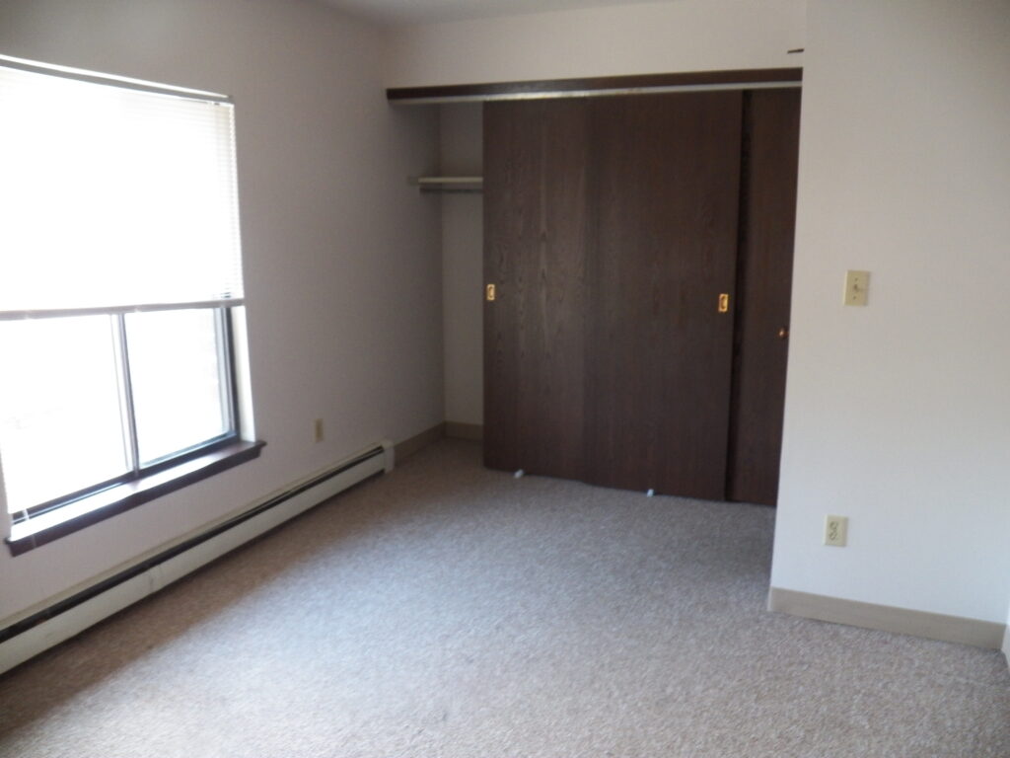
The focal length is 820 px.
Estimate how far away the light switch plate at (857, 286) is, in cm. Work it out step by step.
Edges: (857, 270), (857, 307)
Actual span ~ 12.1 cm
Apparent span = 307 - 270 = 37 px
Depth = focal length * actual span / apparent span = 820 * 12.1 / 37 = 268.2 cm
